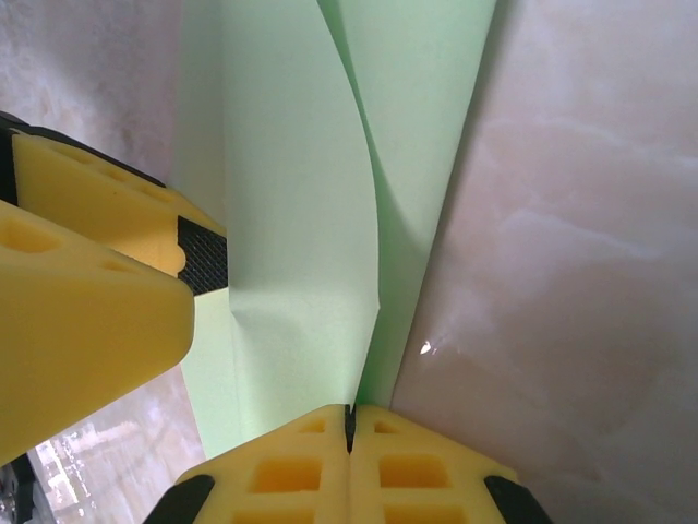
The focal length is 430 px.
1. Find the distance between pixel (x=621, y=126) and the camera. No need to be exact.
Approx. 59 millimetres
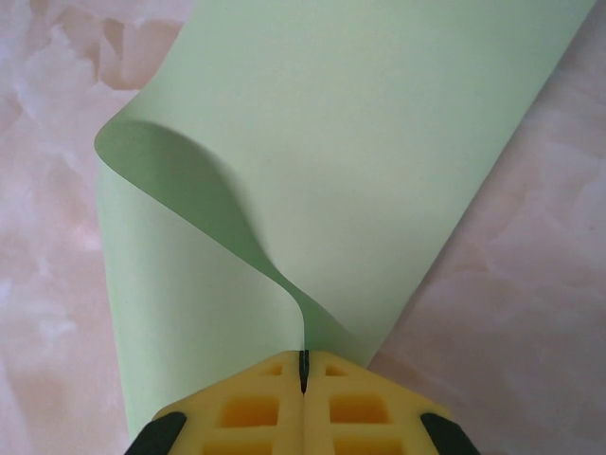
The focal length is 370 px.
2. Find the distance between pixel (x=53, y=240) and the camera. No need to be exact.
Approx. 123 millimetres
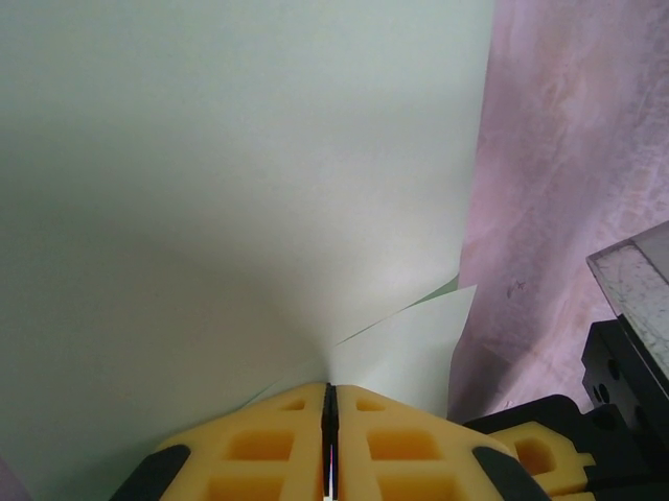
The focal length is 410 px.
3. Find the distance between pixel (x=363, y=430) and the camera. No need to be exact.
Approx. 69 millimetres
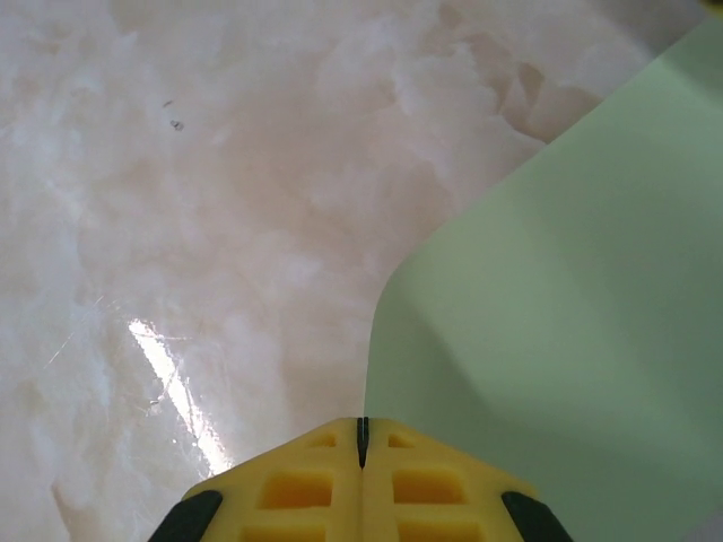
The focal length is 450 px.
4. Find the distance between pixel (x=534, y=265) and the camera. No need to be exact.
Approx. 128 millimetres
